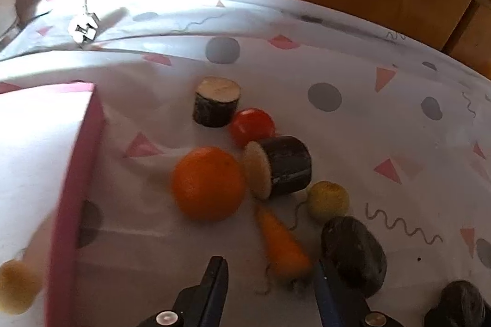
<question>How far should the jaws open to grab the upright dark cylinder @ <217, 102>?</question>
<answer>Roughly 3.0 centimetres.</answer>
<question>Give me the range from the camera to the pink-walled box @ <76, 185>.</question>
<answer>Roughly 12.9 centimetres.</answer>
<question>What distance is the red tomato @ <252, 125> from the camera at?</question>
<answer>Roughly 17.9 centimetres.</answer>
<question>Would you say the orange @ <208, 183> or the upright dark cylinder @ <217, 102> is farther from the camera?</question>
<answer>The upright dark cylinder.</answer>
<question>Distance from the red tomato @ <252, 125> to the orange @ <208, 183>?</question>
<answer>Roughly 6.1 centimetres.</answer>
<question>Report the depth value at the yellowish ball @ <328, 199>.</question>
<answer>Roughly 16.1 centimetres.</answer>
